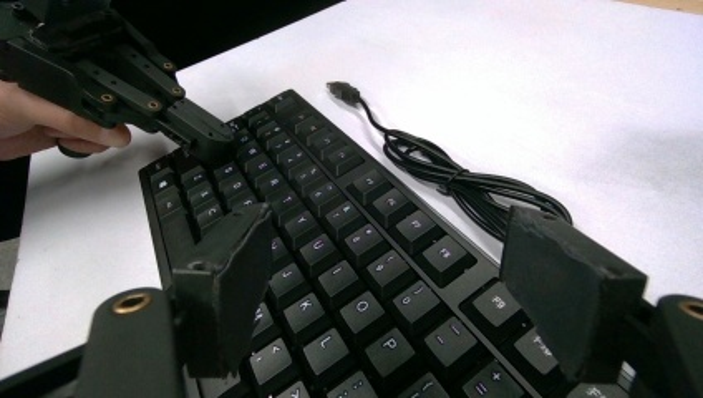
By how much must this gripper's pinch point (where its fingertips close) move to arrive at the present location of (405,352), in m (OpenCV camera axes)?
(0.010, 0.047, 0.013)

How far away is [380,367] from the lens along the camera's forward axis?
0.124 m

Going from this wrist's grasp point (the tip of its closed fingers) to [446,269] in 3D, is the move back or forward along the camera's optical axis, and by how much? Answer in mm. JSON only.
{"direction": "forward", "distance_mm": 30}

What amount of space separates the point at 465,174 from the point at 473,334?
89 mm

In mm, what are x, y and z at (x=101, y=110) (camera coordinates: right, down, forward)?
(-142, -51, 204)

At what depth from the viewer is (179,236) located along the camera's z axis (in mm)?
195

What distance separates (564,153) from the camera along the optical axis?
0.662ft

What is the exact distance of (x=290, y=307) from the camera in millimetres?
148

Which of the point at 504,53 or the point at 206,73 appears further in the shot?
the point at 206,73

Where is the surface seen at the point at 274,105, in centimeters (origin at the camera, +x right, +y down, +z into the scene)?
(-5.7, -7.0, 26.7)

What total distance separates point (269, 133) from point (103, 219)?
12.9cm

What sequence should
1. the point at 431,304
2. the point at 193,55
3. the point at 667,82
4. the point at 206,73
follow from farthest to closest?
the point at 193,55 → the point at 206,73 → the point at 667,82 → the point at 431,304

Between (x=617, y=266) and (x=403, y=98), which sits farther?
(x=403, y=98)

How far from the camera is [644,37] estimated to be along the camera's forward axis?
0.266m

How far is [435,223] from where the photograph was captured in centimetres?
15.8

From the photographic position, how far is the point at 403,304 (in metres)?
0.137

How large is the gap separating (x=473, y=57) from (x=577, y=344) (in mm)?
273

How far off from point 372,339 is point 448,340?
2.8 centimetres

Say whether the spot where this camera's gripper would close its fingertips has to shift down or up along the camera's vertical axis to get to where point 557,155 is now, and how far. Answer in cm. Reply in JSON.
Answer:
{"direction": "up", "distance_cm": 3.1}

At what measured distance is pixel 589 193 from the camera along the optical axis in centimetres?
17.9

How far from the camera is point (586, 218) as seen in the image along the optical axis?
0.170m

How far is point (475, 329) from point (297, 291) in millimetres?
72

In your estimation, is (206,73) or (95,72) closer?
(95,72)

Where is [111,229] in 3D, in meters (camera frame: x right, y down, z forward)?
(-0.158, 0.020, 0.237)

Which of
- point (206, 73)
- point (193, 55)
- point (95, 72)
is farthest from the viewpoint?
point (193, 55)

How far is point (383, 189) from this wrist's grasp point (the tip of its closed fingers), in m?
0.072

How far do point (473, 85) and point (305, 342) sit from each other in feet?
0.715
